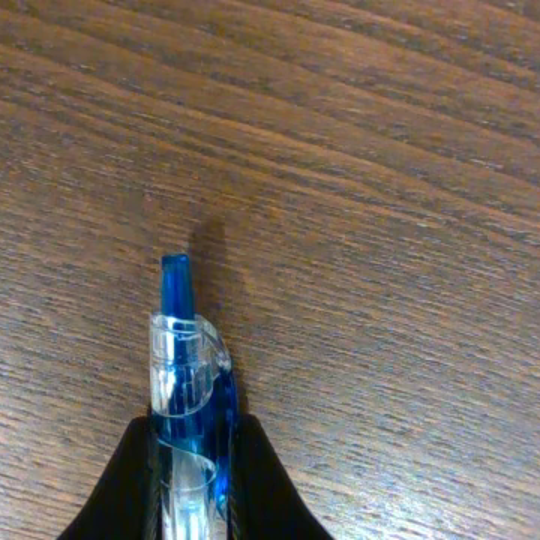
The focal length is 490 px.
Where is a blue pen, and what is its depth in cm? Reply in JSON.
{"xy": [192, 380], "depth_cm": 8.9}
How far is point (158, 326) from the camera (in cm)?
9.0
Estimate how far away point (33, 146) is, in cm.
8.9
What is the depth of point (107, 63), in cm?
8.6
